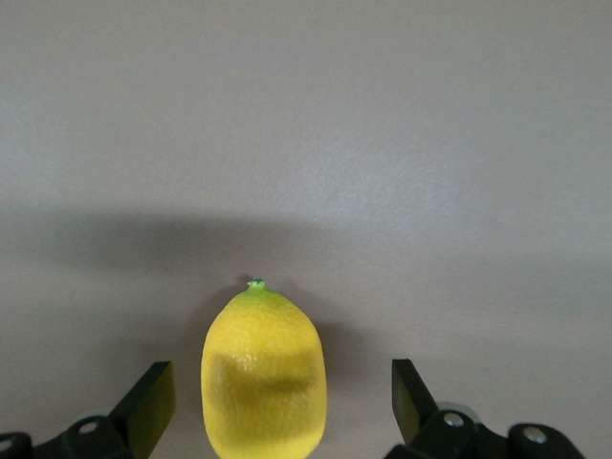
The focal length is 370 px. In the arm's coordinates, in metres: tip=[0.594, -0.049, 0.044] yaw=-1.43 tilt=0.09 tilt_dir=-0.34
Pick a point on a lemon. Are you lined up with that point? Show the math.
Lemon: pixel (263, 373)
Where the gripper would land: (284, 365)
Error right in the image: about -0.009 m
Error up in the image: about 0.001 m
Image right, in the arm's axes = (cos(yaw), sin(yaw)) = (cos(-1.43), sin(-1.43)) = (0.140, -0.990)
Image up, in the arm's axes = (-sin(yaw), cos(yaw)) = (0.990, 0.140)
Move = error right * image right + error up * image up = -0.009 * (0.140, -0.990) + 0.001 * (0.990, 0.140) = (0.000, 0.009) m
Target = tip + move = (0.594, -0.049) + (0.000, 0.009) = (0.594, -0.040) m
Length of the move = sqrt(0.000^2 + 0.009^2) = 0.009 m
Lined up (within 0.02 m)? 0.009 < 0.02, so yes
